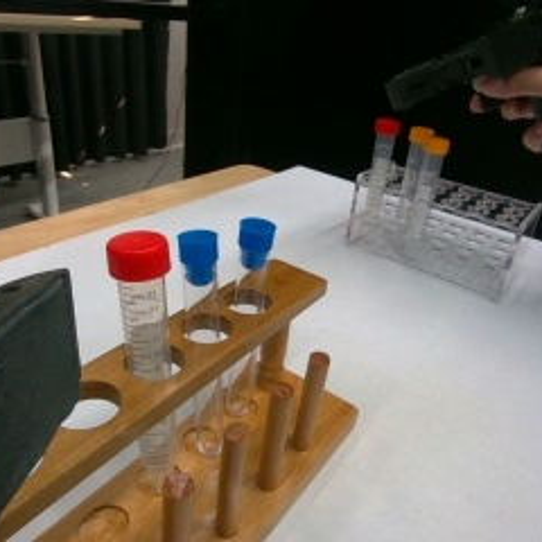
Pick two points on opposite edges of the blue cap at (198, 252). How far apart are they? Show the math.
Real size: about 2.2 cm
Edges: (198, 231), (198, 285)
Size in the image = 285 - 231 = 54 px
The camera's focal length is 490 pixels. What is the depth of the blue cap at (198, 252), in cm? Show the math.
Distance from the camera = focal length * real size / size in the image = 490 * 2.2 / 54 = 20.0 cm
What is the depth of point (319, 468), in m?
0.25
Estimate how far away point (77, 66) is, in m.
2.19
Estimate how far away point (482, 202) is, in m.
0.45
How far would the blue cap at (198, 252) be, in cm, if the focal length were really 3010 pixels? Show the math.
Distance from the camera = focal length * real size / size in the image = 3010 * 2.2 / 54 = 122.6 cm
